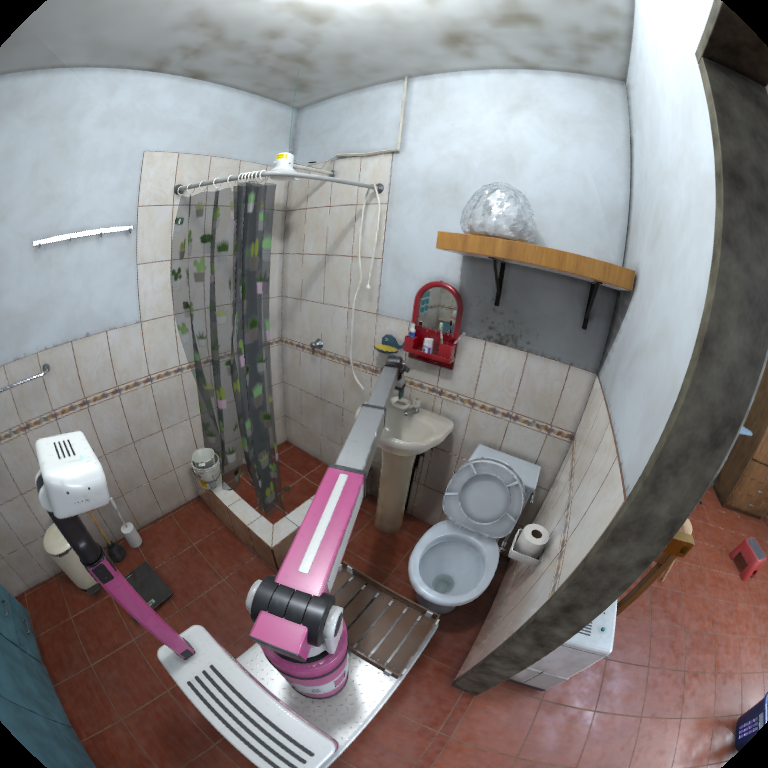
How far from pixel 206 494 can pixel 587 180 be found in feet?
8.601

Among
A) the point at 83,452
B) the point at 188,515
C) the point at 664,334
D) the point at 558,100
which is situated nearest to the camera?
the point at 83,452

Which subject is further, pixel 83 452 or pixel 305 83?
pixel 305 83

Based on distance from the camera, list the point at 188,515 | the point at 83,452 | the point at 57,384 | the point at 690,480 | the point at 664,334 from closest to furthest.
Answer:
the point at 83,452 < the point at 690,480 < the point at 664,334 < the point at 57,384 < the point at 188,515

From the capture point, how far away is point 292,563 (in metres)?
0.548

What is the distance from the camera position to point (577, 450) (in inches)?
40.58

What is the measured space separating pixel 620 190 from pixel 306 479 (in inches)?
96.10

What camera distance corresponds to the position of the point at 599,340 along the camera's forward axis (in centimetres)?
105.5

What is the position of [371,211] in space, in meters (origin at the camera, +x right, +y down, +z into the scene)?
(-0.066, -0.904, 1.442)

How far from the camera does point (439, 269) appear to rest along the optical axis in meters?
1.361

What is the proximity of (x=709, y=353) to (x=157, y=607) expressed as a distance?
84.75 inches

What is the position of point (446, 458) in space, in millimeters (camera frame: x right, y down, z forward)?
(346, 412, 1646)

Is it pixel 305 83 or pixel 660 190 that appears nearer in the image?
pixel 660 190

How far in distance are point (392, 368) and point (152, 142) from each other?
1.690 m

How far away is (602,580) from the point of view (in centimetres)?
42.8

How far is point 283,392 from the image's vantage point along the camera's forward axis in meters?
2.299

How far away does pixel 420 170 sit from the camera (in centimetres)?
123.5

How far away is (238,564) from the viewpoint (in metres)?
1.392

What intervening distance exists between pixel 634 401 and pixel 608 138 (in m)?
1.119

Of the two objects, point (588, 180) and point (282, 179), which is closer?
point (588, 180)

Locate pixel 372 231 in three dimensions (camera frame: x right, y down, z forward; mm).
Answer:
(-60, -798, 1478)

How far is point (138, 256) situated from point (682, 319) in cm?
194.7

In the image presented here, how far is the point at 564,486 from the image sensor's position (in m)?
1.022
